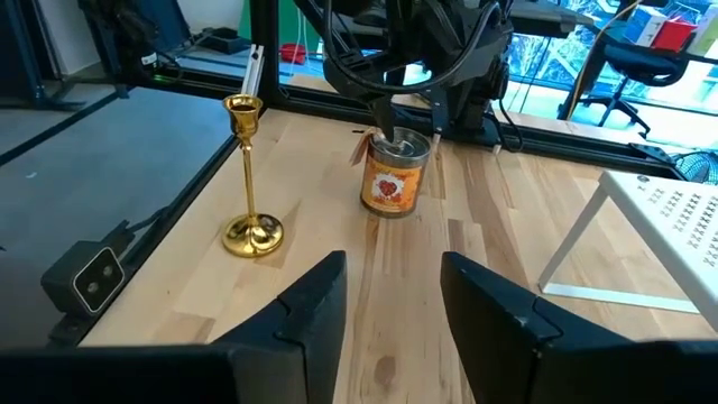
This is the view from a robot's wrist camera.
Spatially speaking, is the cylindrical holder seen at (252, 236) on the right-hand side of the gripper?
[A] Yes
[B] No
[B] No
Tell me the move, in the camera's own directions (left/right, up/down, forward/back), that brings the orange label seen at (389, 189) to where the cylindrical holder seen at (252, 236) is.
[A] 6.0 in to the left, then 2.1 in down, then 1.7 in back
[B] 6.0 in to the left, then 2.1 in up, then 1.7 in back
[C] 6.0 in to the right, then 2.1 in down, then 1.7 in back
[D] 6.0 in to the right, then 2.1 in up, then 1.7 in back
[A] 6.0 in to the left, then 2.1 in down, then 1.7 in back
